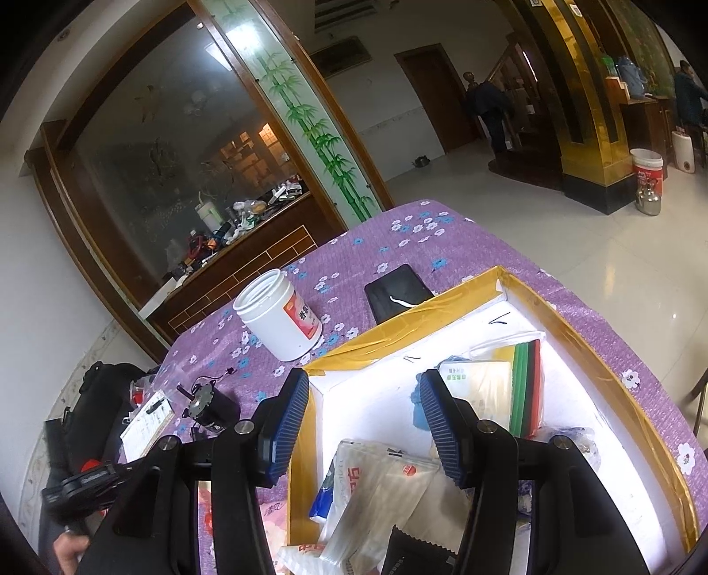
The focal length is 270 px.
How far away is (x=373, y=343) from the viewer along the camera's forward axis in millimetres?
272

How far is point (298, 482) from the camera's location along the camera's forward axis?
0.593 ft

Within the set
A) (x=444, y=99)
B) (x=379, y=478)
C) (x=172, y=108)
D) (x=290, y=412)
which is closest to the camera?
(x=290, y=412)

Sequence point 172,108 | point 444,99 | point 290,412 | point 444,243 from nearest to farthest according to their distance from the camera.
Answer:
1. point 290,412
2. point 444,243
3. point 172,108
4. point 444,99

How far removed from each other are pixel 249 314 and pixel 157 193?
1383 millimetres

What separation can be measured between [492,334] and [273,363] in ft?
1.02

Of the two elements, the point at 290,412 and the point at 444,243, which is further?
the point at 444,243

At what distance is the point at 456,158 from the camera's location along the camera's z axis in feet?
11.94

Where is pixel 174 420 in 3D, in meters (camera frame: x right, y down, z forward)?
(-0.365, 0.227, 0.404)

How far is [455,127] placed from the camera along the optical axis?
3.85 meters

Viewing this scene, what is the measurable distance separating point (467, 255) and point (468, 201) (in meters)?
2.31

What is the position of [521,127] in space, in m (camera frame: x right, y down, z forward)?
(1.883, -2.088, 2.282)

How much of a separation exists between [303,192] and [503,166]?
2.51m

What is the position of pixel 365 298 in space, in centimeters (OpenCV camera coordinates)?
(0.6, -0.9, 41.1)

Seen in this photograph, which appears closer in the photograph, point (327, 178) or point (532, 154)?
point (327, 178)

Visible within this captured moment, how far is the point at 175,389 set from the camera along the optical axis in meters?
0.50

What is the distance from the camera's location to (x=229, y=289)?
123.6cm

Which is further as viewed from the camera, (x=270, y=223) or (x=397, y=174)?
(x=397, y=174)

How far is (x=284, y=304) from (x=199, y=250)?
1.16 m

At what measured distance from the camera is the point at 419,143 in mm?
3971

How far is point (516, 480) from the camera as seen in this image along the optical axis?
0.05m

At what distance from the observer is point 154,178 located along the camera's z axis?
103.7cm

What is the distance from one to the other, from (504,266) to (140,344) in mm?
2001
